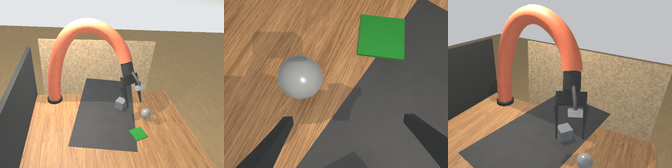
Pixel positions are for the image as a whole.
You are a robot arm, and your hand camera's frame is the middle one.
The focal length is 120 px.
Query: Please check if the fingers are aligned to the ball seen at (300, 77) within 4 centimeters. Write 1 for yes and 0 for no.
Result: 0
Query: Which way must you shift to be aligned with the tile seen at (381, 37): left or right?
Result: The answer is right.
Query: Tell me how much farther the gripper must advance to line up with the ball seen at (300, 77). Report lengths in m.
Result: 0.045 meters from the fingertips.
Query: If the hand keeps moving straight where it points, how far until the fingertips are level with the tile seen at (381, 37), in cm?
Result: About 12.8 centimeters.
